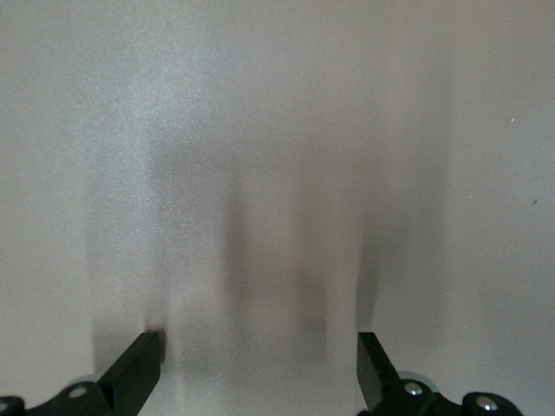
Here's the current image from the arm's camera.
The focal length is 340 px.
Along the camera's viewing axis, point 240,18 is 5.5 inches out.
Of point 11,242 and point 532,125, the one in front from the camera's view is point 11,242.
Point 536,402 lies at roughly 6.7 inches from the camera.
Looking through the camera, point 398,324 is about 6.3 inches away.
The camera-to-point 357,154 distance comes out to 5.9 inches.
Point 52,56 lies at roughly 5.2 inches from the camera.
